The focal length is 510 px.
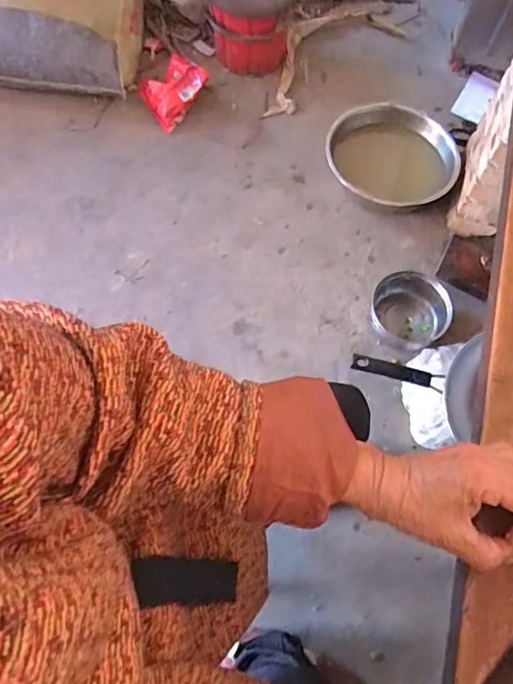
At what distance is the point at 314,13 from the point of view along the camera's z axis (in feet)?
4.764

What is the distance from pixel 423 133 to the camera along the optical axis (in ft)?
3.879

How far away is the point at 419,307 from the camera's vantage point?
1107 millimetres

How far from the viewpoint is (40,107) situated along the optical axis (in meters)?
1.305

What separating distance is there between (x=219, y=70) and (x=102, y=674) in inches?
57.18

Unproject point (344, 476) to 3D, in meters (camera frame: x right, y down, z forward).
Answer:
(0.064, 0.090, 0.365)

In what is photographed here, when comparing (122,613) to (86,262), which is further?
(86,262)

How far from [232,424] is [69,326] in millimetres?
122

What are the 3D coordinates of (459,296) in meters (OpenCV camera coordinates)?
(0.467, -0.107, 1.108)

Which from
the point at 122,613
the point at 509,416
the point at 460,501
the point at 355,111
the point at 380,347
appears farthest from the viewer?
the point at 355,111

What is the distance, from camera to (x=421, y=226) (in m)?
1.169

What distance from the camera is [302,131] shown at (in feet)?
4.014

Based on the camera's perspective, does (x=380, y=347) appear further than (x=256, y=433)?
Yes

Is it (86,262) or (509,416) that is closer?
(509,416)

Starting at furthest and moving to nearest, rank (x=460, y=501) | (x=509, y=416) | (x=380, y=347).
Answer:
(x=380, y=347)
(x=509, y=416)
(x=460, y=501)

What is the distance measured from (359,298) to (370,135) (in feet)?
1.507

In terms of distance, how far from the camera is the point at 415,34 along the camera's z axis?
1.488 m

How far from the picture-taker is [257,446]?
36.2 cm

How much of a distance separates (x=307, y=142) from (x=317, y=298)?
399 mm

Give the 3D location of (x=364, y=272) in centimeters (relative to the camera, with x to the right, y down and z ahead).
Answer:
(25.6, -16.6, 115.1)

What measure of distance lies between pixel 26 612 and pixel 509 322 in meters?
0.402

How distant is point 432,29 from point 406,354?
3.686 ft

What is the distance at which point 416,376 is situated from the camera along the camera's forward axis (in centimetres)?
97.5
